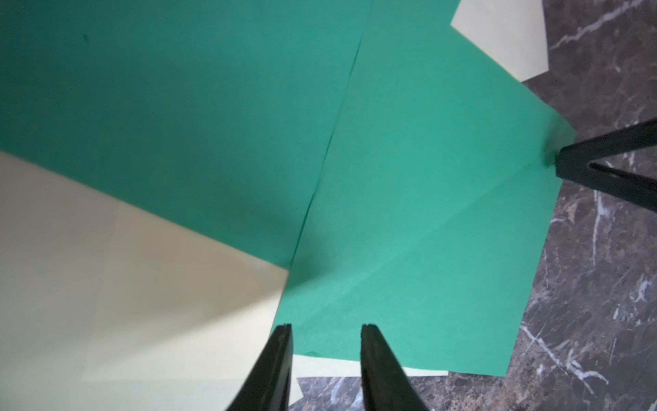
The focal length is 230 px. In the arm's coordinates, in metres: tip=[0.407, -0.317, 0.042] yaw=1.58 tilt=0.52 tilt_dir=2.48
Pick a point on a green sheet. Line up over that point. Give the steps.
Green sheet: at (429, 214)
Spot straight below the gripper: (309, 304)
Gap right in the image ≈ 0.076 m
Gap up in the image ≈ 0.041 m
Image right, in the arm's axes = (cos(yaw), sin(yaw)) = (cos(1.58), sin(1.58)) = (-0.009, 1.000)
Image up, in the arm's axes = (-sin(yaw), cos(yaw)) = (-1.000, -0.009)
Move = gap right * image right + gap up * image up = 0.076 * (-0.009, 1.000) + 0.041 * (-1.000, -0.009) = (-0.042, 0.076) m
New position = tip + move = (0.407, -0.317) + (-0.042, 0.076) = (0.365, -0.241) m
Distance to move = sqrt((-0.042)^2 + 0.076^2) = 0.087 m
Lined up before moving (within 0.02 m)? 0.087 >= 0.02, so no
